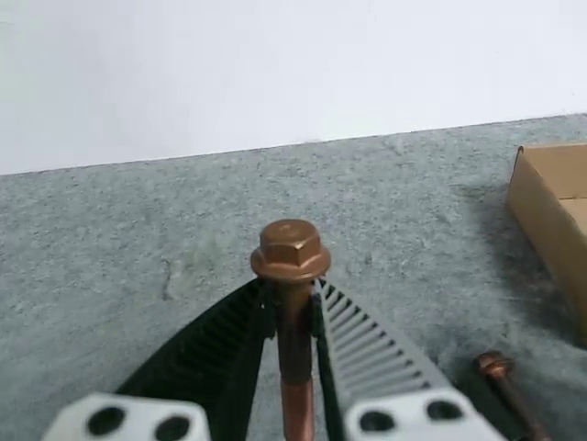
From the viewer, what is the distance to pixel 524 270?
0.914ft

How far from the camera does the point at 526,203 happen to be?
303mm

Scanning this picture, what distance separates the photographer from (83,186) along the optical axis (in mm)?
416

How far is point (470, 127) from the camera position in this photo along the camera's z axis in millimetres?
461

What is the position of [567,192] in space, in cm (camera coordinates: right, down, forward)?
(21.8, -2.3, 33.1)

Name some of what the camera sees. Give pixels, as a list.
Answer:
- held bolt (291, 257)

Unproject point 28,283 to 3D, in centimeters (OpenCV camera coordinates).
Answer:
(-19.6, 4.6, 30.6)

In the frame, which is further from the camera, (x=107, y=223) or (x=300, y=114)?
(x=300, y=114)

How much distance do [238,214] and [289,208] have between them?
0.04 meters

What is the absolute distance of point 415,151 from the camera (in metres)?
0.43

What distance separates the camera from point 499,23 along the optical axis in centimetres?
40.4

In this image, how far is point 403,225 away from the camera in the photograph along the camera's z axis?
0.33m

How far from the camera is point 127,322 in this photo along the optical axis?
0.27 metres

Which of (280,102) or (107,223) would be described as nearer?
(107,223)

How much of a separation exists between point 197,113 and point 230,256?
19.4 cm

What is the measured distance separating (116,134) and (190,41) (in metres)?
0.13

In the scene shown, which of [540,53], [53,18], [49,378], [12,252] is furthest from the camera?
[540,53]

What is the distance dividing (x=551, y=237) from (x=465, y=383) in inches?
4.90
